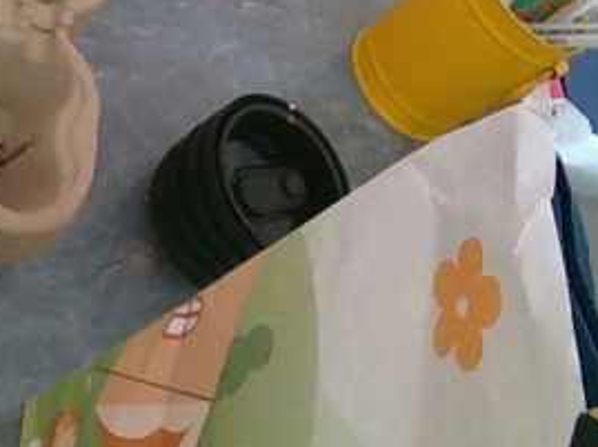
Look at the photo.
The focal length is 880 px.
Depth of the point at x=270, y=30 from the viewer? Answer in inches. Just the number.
22.2
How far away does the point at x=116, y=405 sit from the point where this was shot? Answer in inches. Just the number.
11.4
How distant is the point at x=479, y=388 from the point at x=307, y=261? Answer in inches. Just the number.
2.5
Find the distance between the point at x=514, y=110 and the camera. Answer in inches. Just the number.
7.3
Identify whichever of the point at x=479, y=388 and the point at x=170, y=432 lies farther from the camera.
point at x=170, y=432
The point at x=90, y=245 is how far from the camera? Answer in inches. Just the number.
16.2
